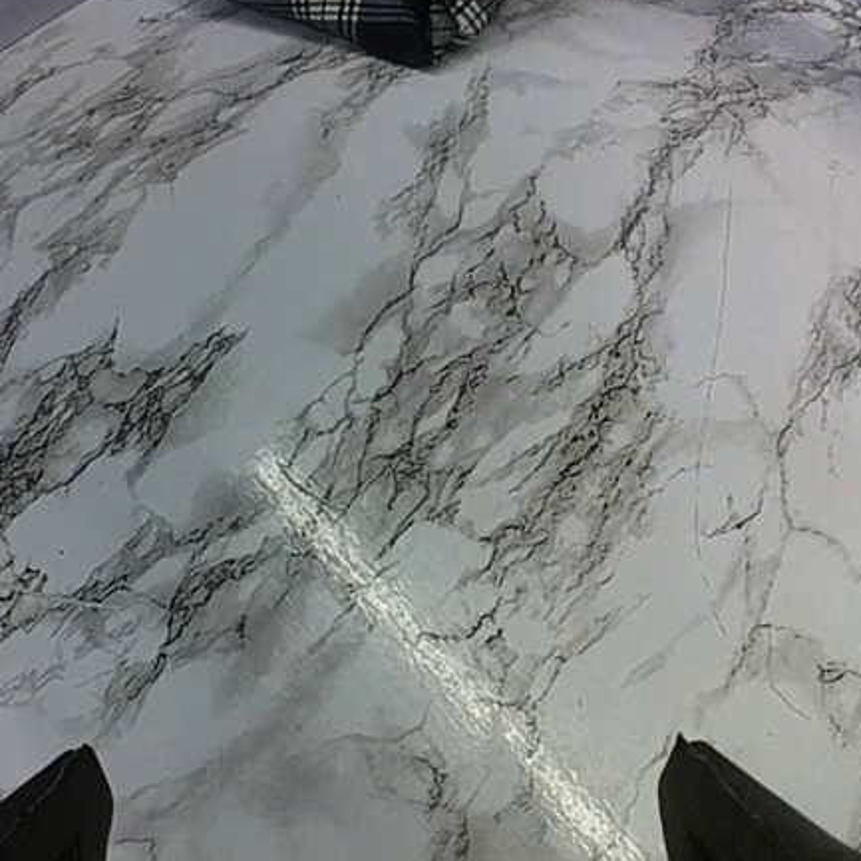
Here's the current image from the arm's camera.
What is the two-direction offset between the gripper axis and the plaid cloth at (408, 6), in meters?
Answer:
0.013 m right; 0.169 m up
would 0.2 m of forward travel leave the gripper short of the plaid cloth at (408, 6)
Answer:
Yep
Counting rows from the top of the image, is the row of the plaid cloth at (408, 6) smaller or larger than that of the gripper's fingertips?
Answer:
Smaller
